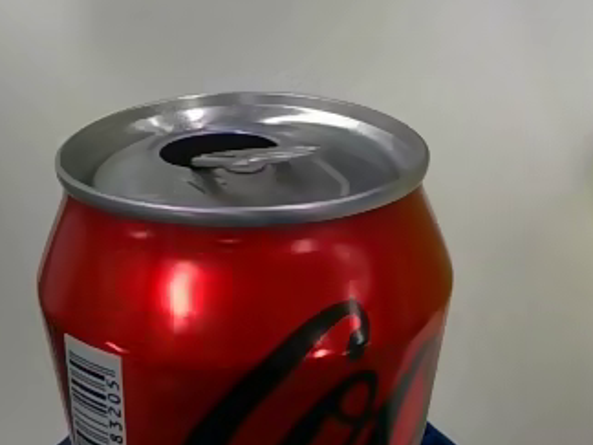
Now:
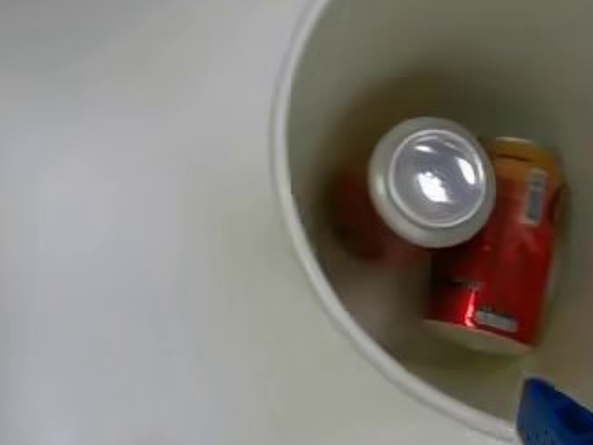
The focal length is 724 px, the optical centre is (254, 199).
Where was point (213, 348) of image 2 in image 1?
[485, 397]
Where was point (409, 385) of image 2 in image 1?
out of view
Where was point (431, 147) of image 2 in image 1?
out of view
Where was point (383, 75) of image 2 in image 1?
out of view
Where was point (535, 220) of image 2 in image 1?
out of view
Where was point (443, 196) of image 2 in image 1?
out of view
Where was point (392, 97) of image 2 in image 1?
out of view
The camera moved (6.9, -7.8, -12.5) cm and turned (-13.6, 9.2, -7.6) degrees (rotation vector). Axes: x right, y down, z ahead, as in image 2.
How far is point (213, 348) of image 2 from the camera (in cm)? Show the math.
Same point in image 1: (485, 397)
Lens distortion: small
Corrected for the turn = (485, 397) rotated by (13.6, -9.2, 7.6) degrees = (341, 236)
Parallax in x = 341 − 213 = 128 px
Pixels from centre = 341 − 254 = 87 px
Depth = (focal length × move right − pixels from centre × move ahead) ÷ parallax = (724 × 6.9 − 87 × (-12.5)) ÷ 128 = (4995.6 − (-1087.5)) ÷ 128 = 6083.1 ÷ 128 = 47.5 cm
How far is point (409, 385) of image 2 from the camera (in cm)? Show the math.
Same point in image 1: out of view, so can't triangulate
Depth ≈ 22.9 cm
